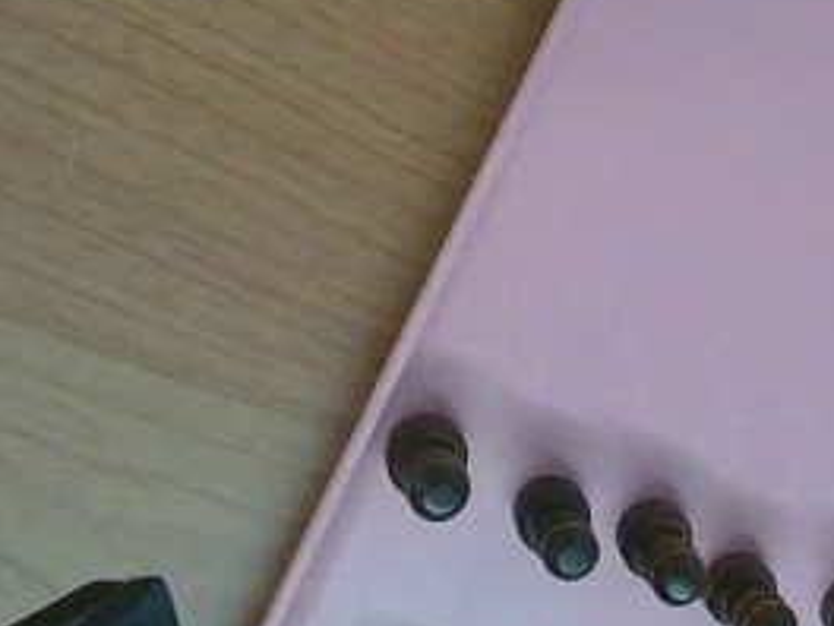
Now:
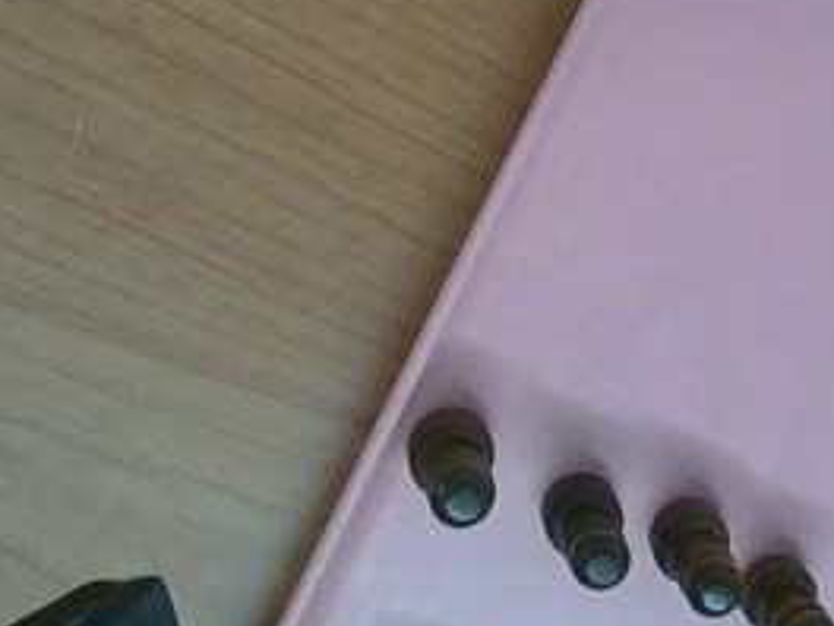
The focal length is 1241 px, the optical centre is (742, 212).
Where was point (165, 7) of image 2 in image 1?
[156, 37]
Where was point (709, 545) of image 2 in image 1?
[673, 539]
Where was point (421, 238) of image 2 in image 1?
[397, 253]
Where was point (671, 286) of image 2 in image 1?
[633, 295]
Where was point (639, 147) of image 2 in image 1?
[601, 165]
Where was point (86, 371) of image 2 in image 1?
[78, 382]
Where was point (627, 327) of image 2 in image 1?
[592, 335]
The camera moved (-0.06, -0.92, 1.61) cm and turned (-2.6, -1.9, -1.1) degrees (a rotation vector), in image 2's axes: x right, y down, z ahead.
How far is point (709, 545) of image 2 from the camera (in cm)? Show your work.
Match in image 1: (673, 539)
Lens distortion: small
Without the rotation = (673, 539) rotated by (2.6, 1.9, 1.1) degrees = (709, 478)
Shift in y = 478 - 545 = -67 px
Pixels from centre = 478 - 212 = 266 px
Depth = (focal length · move down - pixels from centre · move ahead) / shift = (1241 · (-0.92) - 266 · 1.61) / (-67) = (-1141.72 - 428.26) / (-67) = -1569.98 / (-67) = 23.4 cm
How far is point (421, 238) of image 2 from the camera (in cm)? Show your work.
Match in image 1: (397, 253)
Lens distortion: small
Without the rotation = (397, 253) rotated by (2.6, 1.9, 1.1) degrees = (441, 190)
Shift in y = 190 - 238 = -48 px
Pixels from centre = 190 - 212 = -22 px
Depth = (focal length · move down - pixels from centre · move ahead) / shift = (1241 · (-0.92) - (-22) · 1.61) / (-48) = (-1141.72 - (-35.42)) / (-48) = -1106.3 / (-48) = 23.0 cm
